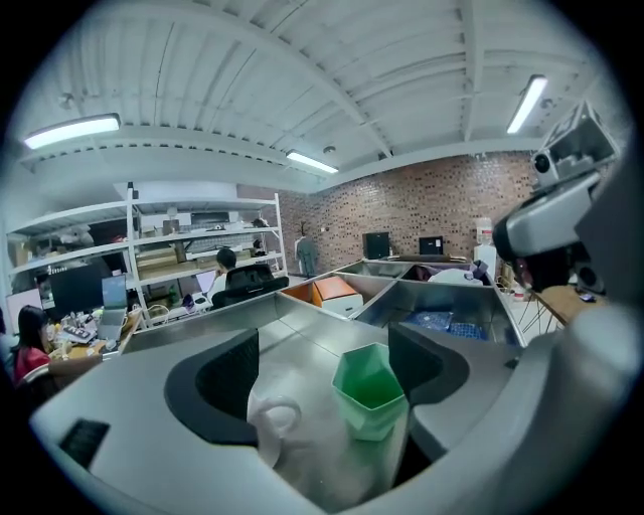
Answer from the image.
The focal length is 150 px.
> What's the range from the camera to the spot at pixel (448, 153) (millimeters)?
approximately 1980 millimeters
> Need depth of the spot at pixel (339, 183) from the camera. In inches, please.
approximately 134 inches
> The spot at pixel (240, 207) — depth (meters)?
approximately 2.12 meters
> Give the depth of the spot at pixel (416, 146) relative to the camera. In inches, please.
approximately 91 inches
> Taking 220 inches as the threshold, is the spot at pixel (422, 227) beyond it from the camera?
nope
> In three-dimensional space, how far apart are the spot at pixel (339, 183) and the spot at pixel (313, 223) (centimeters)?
approximately 132 centimeters
